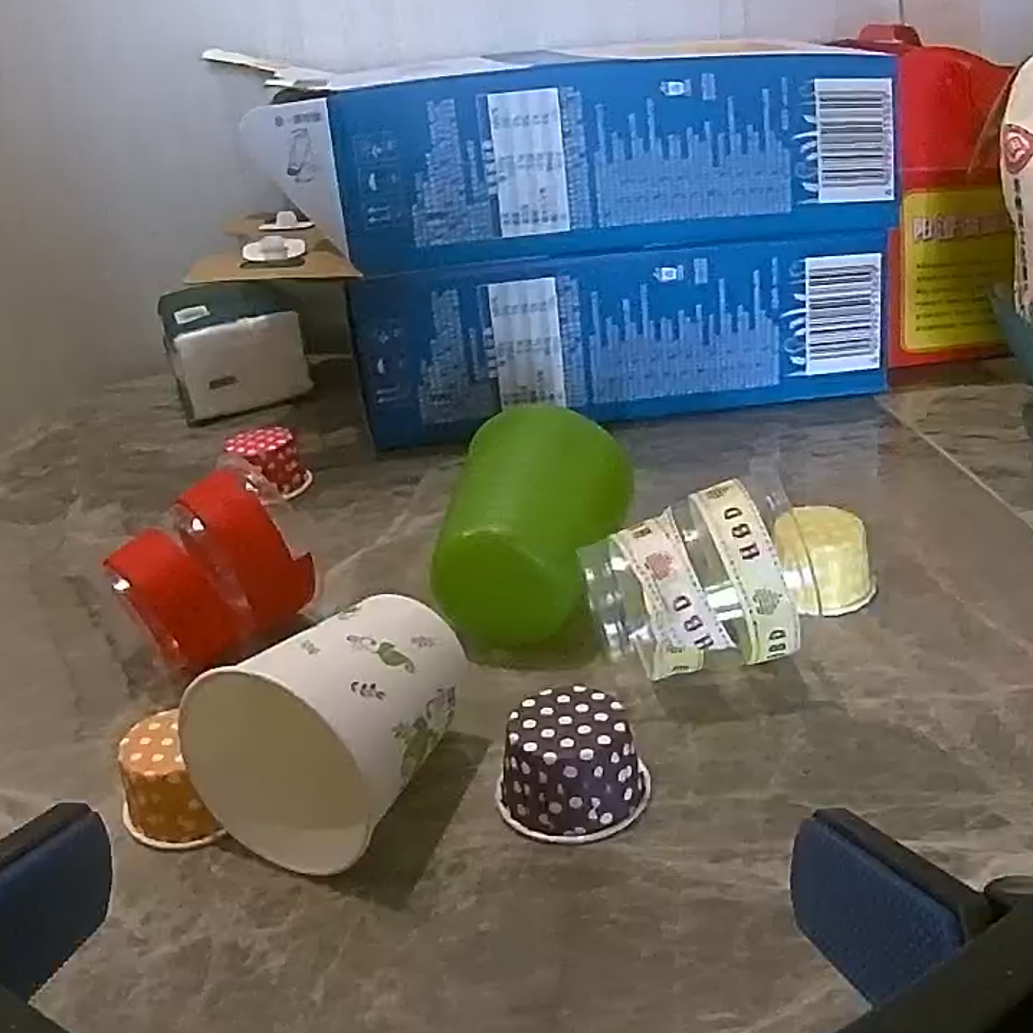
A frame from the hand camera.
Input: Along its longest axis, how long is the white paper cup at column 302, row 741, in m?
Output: About 0.089 m.
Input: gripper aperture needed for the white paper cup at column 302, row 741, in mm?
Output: About 59 mm.
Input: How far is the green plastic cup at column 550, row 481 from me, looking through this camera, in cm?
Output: About 41.2 cm.
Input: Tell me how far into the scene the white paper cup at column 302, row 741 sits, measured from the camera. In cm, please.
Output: About 29.9 cm.
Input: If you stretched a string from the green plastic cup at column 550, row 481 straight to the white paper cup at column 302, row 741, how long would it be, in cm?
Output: About 16.1 cm.
